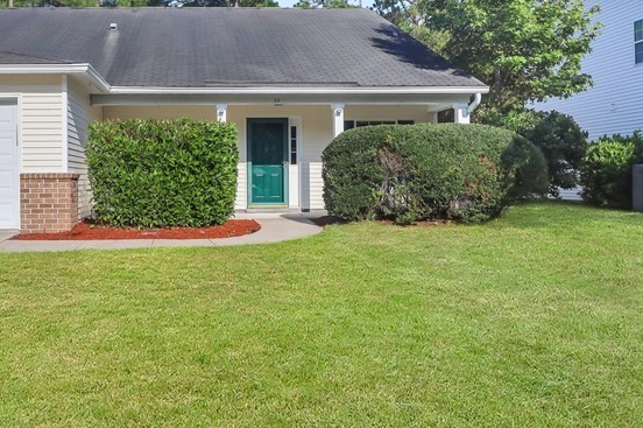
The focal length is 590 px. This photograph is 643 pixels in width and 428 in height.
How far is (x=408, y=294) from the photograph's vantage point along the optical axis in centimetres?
577

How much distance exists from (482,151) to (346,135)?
211cm

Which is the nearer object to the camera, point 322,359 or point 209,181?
point 322,359

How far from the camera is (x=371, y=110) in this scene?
48.7 feet

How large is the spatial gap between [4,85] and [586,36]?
47.4 feet

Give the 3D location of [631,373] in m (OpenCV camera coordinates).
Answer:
(1.84, 0.96, 4.16)

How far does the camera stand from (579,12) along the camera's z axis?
53.0ft

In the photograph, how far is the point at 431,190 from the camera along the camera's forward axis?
9781mm

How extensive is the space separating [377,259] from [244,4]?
977 inches

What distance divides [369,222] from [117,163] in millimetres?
4243

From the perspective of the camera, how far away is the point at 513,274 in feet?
22.3

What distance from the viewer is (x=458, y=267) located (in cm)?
701

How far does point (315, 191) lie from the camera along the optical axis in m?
14.4

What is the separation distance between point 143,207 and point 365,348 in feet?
19.9

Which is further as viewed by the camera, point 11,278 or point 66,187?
point 66,187

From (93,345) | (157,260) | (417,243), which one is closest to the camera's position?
(93,345)

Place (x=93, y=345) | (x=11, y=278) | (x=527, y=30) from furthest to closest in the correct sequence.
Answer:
(x=527, y=30)
(x=11, y=278)
(x=93, y=345)

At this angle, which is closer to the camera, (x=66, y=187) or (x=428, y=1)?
(x=66, y=187)

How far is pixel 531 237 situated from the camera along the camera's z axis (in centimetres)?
896

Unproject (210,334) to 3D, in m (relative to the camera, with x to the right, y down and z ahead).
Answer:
(-0.84, 0.89, 4.36)

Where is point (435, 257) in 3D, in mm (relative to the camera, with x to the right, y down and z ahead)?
(1275, 490, 7488)

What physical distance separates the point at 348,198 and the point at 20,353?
687cm

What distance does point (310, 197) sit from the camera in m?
14.3
